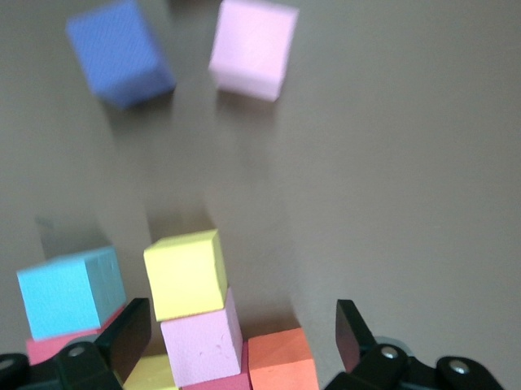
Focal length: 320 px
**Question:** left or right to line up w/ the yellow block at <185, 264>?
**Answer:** My answer: left.

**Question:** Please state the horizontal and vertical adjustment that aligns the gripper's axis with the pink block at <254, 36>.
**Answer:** It's 0.3 centimeters to the right and 19.0 centimeters up.

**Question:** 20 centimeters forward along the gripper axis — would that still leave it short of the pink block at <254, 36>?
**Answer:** No.

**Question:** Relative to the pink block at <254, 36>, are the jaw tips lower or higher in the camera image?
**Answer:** The jaw tips are lower in the camera image.

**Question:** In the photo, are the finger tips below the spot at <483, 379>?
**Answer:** No.

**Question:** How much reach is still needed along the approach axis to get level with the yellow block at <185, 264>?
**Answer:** About 10.7 centimeters along the axis.

